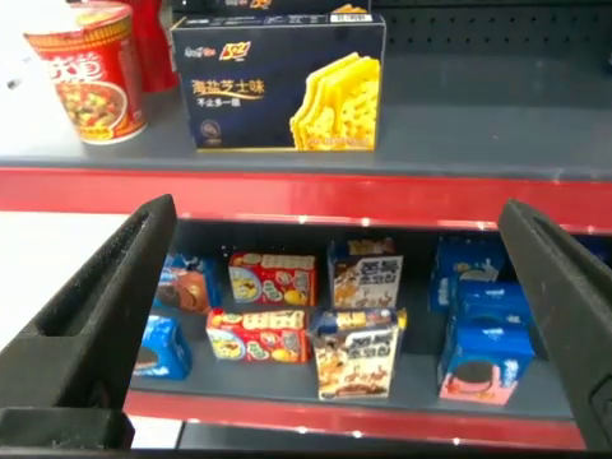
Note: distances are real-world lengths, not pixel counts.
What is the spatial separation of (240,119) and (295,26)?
8.8 centimetres

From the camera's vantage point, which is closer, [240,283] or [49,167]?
[49,167]

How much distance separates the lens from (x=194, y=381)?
63.1 cm

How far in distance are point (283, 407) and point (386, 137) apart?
0.430 metres

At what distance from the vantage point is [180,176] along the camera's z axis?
0.363m

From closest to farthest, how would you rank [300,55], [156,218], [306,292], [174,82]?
1. [156,218]
2. [300,55]
3. [174,82]
4. [306,292]

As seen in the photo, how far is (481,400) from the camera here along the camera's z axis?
23.53 inches

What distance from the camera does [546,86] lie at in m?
0.467

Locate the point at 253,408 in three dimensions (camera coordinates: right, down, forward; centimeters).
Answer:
(-8.1, 27.0, 62.0)

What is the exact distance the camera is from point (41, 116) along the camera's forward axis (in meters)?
0.453

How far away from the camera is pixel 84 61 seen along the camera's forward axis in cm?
34.5

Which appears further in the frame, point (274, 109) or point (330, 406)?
point (330, 406)

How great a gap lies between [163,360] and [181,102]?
0.375 m

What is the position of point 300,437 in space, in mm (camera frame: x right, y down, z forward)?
(-11, 326, 643)

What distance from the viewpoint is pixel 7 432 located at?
0.059 meters

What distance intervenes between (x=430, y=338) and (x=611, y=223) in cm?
38.9

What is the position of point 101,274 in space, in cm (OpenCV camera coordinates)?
(-4.7, 1.0, 9.4)

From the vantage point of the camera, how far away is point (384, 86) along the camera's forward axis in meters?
0.476

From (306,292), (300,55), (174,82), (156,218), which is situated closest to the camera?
(156,218)

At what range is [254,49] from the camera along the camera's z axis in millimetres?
316

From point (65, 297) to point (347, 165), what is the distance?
28.8 cm

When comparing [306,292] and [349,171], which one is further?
[306,292]

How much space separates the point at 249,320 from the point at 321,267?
176 millimetres
